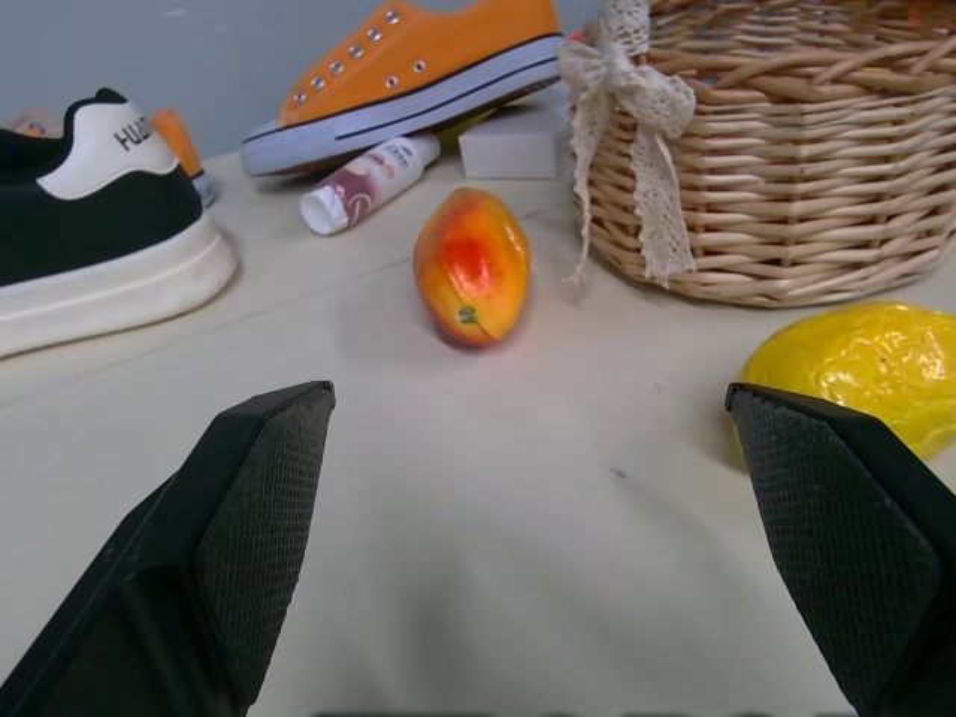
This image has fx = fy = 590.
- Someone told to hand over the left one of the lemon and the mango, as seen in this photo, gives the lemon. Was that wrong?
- yes
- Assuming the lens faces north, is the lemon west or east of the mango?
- east
